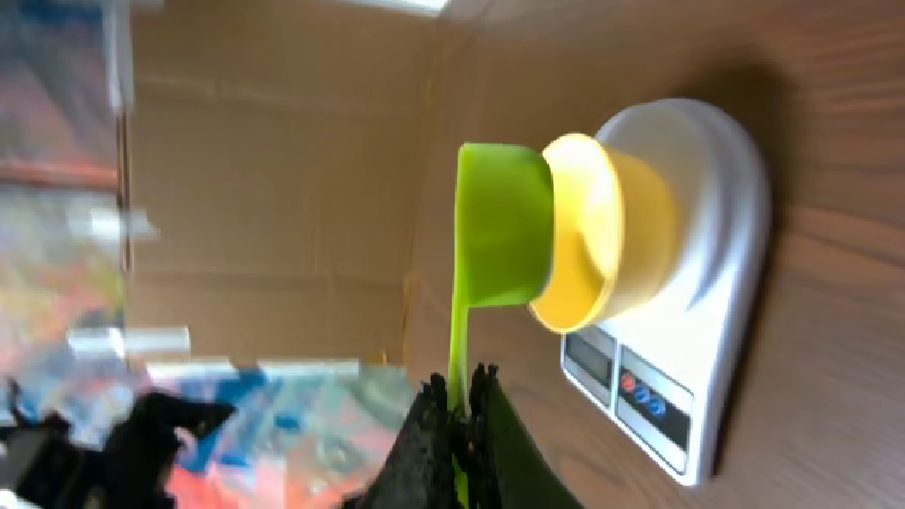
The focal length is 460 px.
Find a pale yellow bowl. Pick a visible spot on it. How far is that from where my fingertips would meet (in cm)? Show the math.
Where the fingertips would meet: pixel (447, 420), depth: about 9.5 cm
Pale yellow bowl: pixel (614, 204), depth: about 22.8 cm
Ahead = object depth - fingertip depth = 22.8 - 9.5 = 13.3 cm
Right of the fingertips: about 8.3 cm
Down from the fingertips: about -5.9 cm
Total distance = sqrt(ahead^2 + right^2 + down^2) = sqrt(13.3^2 + 8.3^2 + (-5.9)^2) = 16.8 cm
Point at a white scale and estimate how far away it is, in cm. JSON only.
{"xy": [658, 354], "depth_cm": 27.8}
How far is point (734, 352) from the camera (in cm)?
24.1
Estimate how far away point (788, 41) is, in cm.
23.4
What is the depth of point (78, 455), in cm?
33.0
